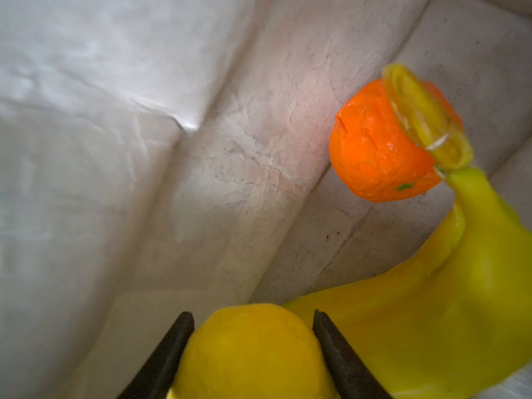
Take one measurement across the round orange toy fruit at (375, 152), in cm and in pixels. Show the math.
True span ≈ 6.1 cm
Opposite edges: (344, 104), (406, 198)
Apparent span = sqrt((406 - 344)^2 + (198 - 104)^2) = 113 px
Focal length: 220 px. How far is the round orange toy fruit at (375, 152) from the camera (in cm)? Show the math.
Depth = focal length * true span / apparent span = 220 * 6.1 / 113 = 11.9 cm
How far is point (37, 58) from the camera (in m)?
0.053
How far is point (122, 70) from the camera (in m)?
0.063
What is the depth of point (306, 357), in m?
0.069
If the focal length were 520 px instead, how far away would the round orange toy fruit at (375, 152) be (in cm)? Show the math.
Depth = focal length * true span / apparent span = 520 * 6.1 / 113 = 28.1 cm
